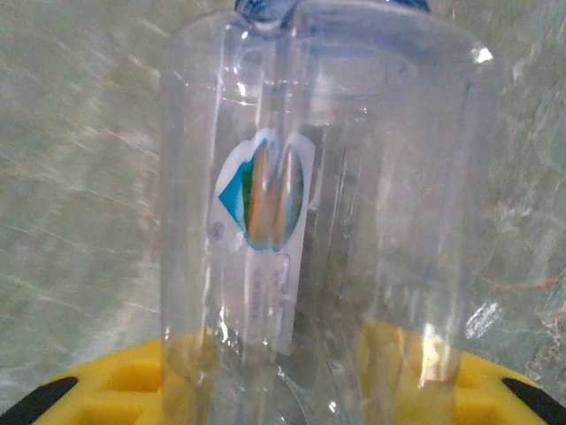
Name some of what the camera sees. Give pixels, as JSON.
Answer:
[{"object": "clear bottle", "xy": [327, 176]}]

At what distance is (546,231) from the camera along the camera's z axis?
4.71 inches

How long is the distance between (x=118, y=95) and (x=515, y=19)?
0.151 m

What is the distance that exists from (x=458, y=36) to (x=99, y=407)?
0.497 ft

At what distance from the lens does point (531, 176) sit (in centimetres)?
12.1

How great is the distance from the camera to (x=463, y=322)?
120mm

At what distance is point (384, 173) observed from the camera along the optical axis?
12.5 cm

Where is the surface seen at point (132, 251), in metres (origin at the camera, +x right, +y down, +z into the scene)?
(-0.059, 0.016, 0.131)

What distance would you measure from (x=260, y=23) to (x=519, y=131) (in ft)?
0.339

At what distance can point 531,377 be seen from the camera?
0.385 ft

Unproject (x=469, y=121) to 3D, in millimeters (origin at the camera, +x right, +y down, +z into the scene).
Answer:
(66, -32, 125)

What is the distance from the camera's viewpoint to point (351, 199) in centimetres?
12.3

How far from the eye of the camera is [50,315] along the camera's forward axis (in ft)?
0.434

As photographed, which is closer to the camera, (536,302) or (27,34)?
(536,302)

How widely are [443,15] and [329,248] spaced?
95mm

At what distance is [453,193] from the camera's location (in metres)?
0.124

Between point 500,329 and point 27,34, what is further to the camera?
point 27,34
